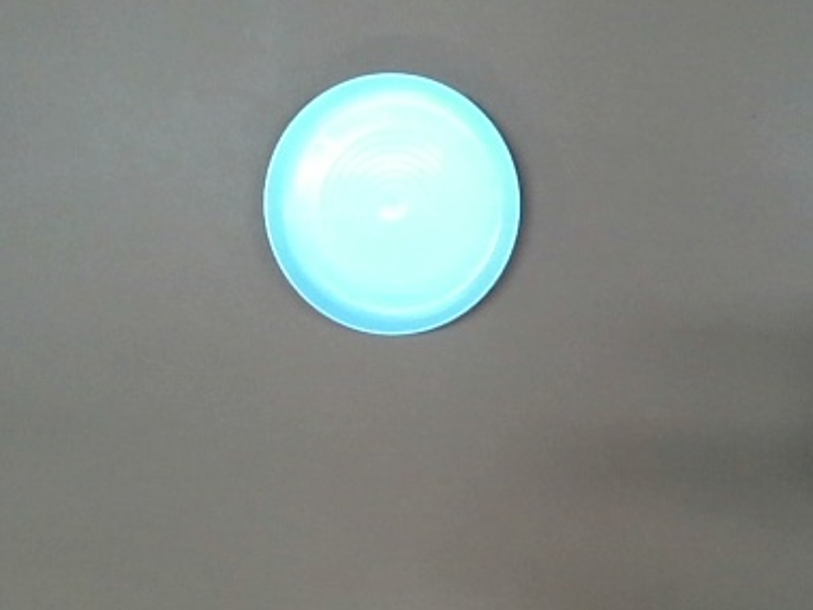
Measured across, the light blue plate comes to 18 centimeters.
Measured from the camera, the light blue plate is 60 centimeters away.
